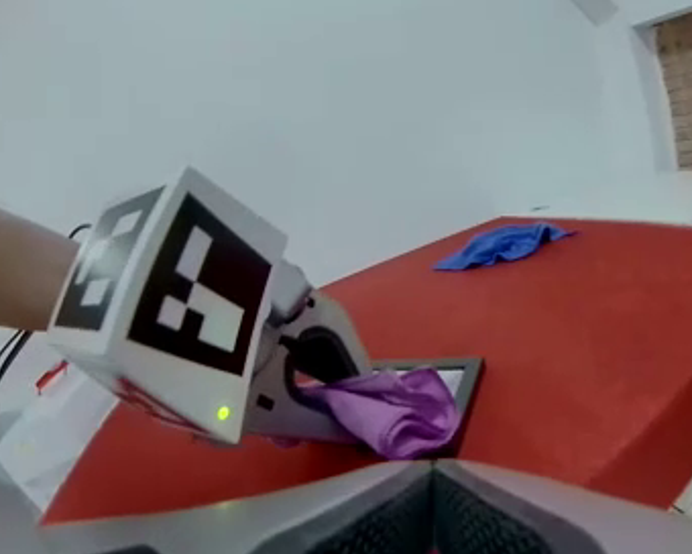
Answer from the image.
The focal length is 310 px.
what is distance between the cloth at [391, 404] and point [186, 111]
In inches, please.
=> roughly 35.8 inches
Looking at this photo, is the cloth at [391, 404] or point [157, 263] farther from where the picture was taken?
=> the cloth at [391, 404]
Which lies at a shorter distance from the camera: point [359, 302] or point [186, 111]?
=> point [359, 302]
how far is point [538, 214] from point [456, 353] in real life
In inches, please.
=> roughly 28.7 inches
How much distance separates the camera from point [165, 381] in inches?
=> roughly 3.6 inches
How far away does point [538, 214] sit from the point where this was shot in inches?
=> roughly 32.1 inches
